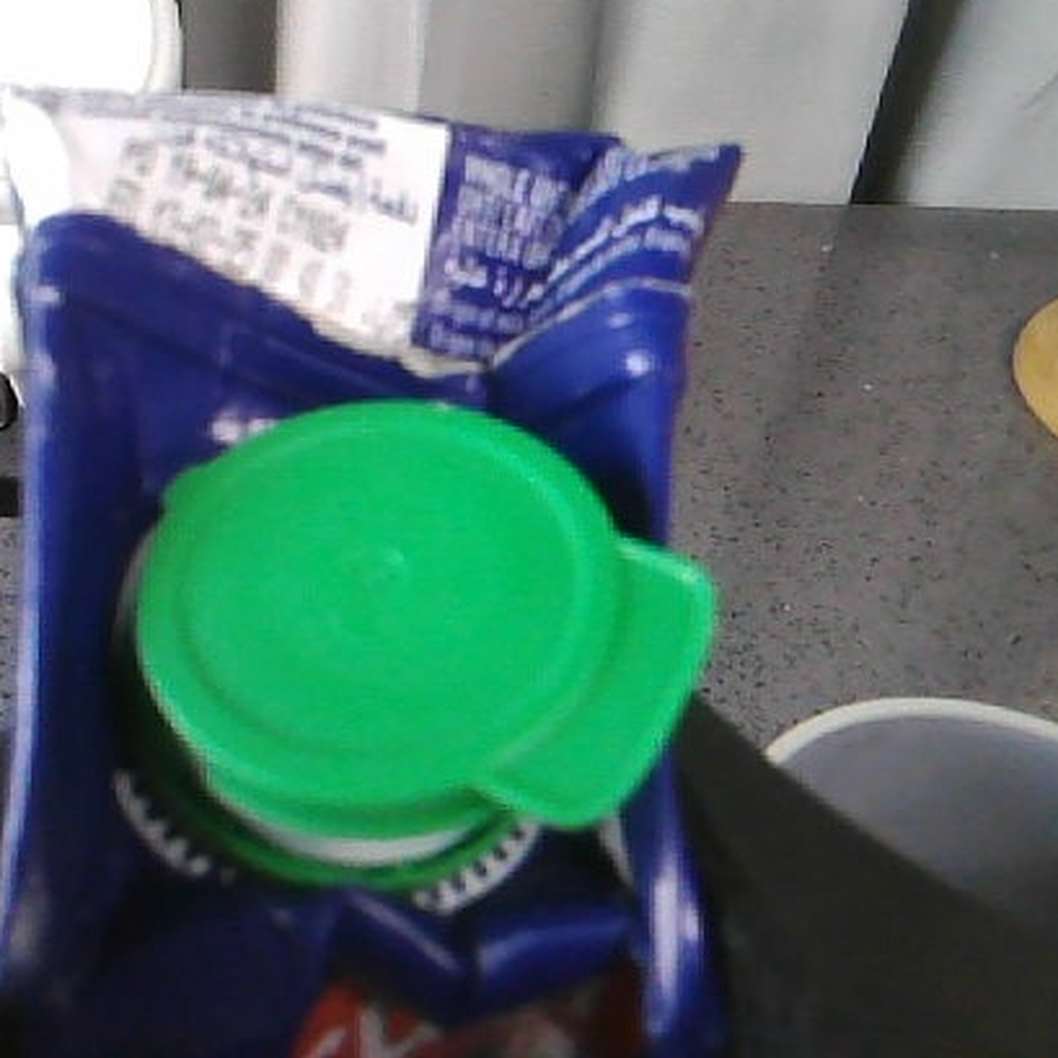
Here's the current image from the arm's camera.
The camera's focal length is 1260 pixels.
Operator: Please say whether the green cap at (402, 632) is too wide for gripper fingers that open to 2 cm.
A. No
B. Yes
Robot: B
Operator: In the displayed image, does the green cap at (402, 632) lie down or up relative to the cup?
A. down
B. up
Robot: B
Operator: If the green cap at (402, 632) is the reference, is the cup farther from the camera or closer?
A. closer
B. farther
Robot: B
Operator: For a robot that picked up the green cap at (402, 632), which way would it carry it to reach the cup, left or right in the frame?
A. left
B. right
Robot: B
